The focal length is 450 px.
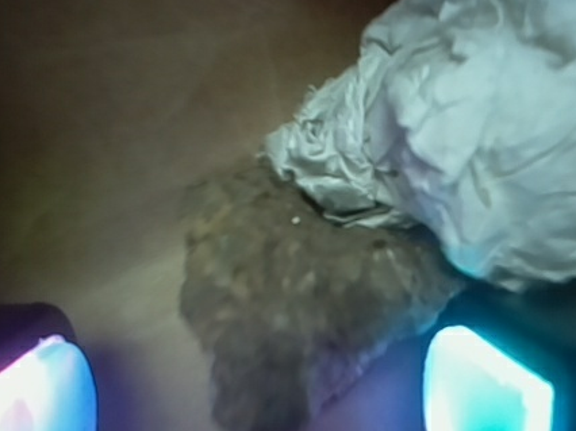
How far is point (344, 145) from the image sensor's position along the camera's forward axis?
2.44 inches

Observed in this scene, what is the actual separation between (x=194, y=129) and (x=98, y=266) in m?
0.03

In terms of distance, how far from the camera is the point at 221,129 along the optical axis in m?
0.08

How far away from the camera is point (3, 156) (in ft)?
0.21

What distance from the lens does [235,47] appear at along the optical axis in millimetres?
73

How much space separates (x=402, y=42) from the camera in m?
0.06

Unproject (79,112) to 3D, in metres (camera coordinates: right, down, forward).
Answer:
(-0.033, -0.016, 0.067)

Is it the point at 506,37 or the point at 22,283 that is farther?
the point at 22,283

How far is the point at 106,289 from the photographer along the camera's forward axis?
74mm

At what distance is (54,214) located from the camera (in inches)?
2.77

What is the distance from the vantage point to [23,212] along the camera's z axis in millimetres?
69

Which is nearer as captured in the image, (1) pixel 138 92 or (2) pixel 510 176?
(2) pixel 510 176

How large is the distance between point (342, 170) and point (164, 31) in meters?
0.04

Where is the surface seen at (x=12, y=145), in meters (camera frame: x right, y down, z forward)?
(-0.043, -0.011, 0.065)

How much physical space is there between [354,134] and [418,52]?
1.3 cm

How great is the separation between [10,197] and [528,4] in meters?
0.08

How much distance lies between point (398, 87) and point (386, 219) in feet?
0.07

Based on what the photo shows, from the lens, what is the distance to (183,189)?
0.254 ft

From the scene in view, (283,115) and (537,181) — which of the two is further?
(283,115)

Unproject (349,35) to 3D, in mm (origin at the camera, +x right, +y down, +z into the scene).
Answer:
(11, -31, 75)

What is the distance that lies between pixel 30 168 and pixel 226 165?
0.107 ft
